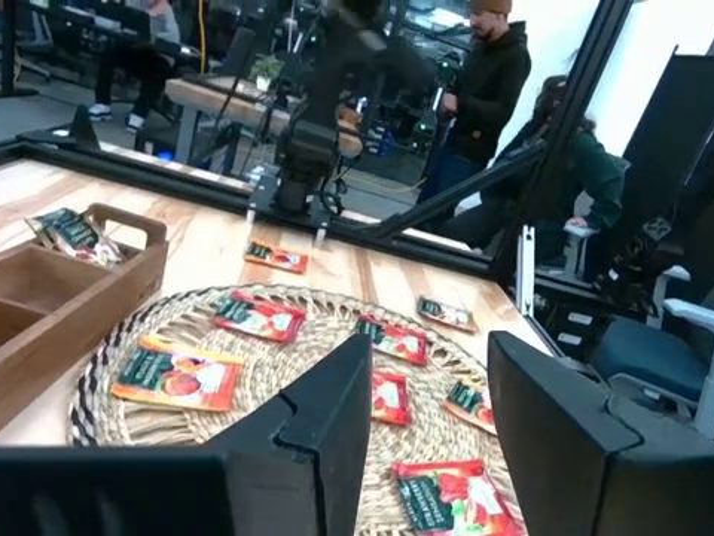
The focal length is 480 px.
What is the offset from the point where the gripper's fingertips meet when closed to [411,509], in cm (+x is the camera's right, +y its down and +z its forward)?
(1.7, 13.3, 19.2)

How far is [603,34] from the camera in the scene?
0.671 m

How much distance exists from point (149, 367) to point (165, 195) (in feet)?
1.402

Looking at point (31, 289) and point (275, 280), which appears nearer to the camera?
point (31, 289)

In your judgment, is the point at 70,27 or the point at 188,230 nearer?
the point at 188,230

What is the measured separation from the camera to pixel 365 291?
615 millimetres

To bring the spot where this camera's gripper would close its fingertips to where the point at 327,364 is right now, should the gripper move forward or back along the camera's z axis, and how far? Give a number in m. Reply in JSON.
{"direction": "back", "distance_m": 0.021}

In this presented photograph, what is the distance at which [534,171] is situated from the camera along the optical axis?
0.757 metres

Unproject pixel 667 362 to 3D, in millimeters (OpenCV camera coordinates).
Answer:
(1011, 308, 1494)

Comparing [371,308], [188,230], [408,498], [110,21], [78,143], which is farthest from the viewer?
[110,21]

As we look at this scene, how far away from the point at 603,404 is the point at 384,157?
3049 millimetres

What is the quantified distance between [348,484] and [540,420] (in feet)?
0.107

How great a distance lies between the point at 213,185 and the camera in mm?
769

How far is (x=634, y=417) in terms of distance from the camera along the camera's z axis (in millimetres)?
64

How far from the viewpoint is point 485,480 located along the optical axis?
0.342m

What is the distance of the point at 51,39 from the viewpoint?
11.379 feet

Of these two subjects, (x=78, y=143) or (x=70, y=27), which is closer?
(x=78, y=143)

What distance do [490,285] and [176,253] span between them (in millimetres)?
489

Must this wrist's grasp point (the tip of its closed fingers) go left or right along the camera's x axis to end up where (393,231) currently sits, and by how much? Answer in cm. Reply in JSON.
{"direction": "right", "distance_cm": 4.2}

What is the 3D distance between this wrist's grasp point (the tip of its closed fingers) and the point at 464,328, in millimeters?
510

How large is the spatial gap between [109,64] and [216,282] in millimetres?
3441

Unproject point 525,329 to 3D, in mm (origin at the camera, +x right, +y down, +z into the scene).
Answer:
(239, 87, 666)

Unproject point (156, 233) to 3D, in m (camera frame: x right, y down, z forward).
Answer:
(-0.182, -0.032, 0.453)

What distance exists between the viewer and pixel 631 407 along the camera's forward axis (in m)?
0.067

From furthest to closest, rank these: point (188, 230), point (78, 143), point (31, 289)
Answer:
1. point (78, 143)
2. point (188, 230)
3. point (31, 289)

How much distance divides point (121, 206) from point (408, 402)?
0.457 meters

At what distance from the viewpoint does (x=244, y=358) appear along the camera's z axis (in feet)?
1.315
